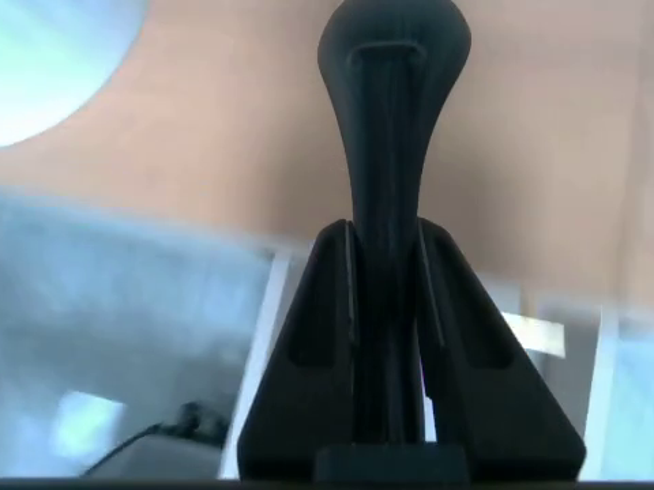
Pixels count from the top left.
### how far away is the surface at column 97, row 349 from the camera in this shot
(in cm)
Roughly 104.8 centimeters.

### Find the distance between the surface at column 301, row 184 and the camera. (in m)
Estimated at 0.217 meters.

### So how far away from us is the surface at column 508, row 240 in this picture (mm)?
Roughly 197 millimeters from the viewpoint.

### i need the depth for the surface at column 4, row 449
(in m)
Depth: 1.070 meters.

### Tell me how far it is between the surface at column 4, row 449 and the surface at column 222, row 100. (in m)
Around 1.223 meters.

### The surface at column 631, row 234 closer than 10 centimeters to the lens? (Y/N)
N.

